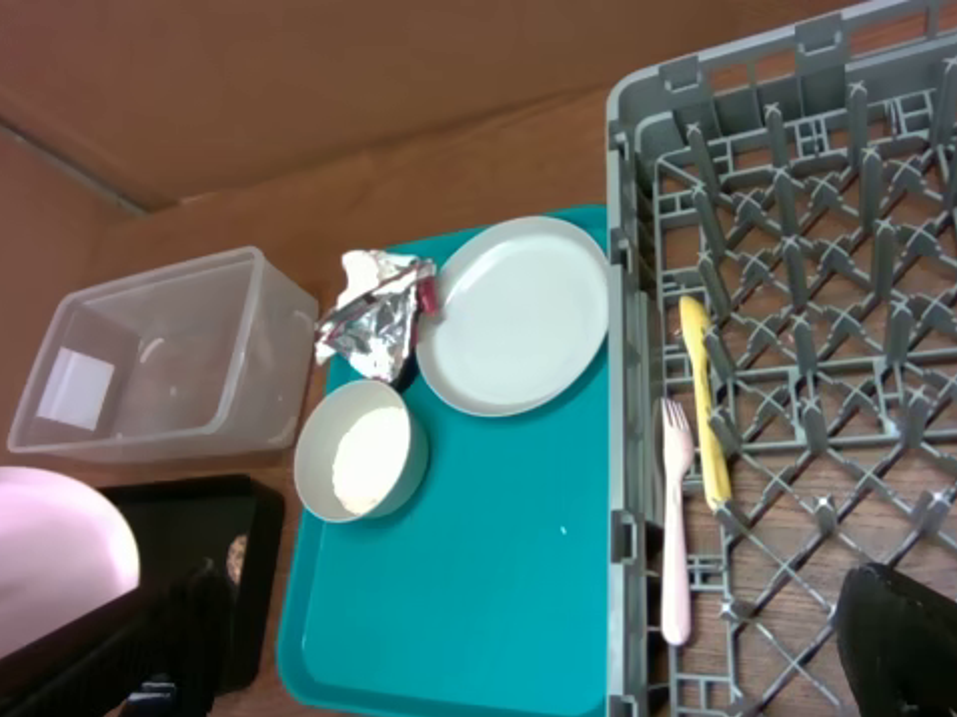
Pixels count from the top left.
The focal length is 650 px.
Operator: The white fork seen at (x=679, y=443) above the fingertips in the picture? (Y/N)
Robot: Y.
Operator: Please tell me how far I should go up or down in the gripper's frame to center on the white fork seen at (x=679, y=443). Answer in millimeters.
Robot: The up/down offset of the white fork seen at (x=679, y=443) from the tool axis, in gripper coordinates, is 162 mm down.
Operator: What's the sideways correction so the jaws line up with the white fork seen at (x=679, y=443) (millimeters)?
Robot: My estimate is 96 mm to the right.
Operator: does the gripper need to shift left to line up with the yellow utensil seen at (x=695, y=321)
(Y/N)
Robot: N.
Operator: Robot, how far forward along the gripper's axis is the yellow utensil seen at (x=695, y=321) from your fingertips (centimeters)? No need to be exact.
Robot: 36 cm or so.
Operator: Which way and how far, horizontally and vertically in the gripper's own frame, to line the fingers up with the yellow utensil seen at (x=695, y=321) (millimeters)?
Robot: Move the gripper 112 mm to the right and 96 mm down.
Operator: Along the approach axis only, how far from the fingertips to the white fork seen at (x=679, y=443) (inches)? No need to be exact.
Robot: Approx. 12 in.
